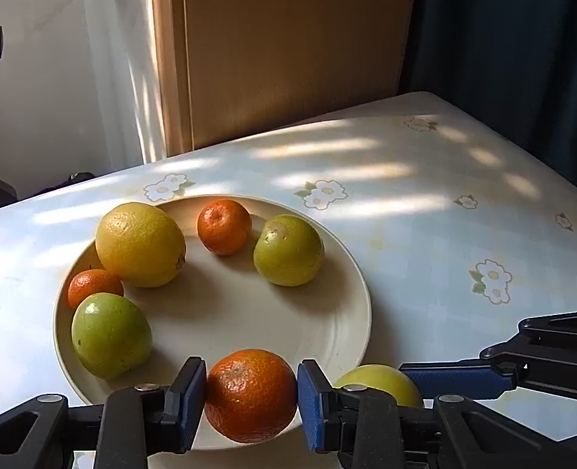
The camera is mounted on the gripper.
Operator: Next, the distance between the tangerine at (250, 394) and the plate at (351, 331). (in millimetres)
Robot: 127 millimeters
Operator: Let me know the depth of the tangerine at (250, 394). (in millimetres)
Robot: 146 millimeters from the camera.
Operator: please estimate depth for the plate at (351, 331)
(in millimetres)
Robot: It's 262 millimeters away.
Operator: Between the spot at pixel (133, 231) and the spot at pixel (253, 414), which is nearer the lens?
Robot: The spot at pixel (253, 414).
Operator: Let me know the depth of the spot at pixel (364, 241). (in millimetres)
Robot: That's 346 millimeters.
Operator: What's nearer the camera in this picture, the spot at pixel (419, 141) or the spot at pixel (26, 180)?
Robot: The spot at pixel (419, 141) is closer to the camera.
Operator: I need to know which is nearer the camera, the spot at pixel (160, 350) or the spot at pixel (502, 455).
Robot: The spot at pixel (502, 455) is the nearer one.
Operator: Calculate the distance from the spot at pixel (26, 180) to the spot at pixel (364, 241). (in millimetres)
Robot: 934 millimeters or so.
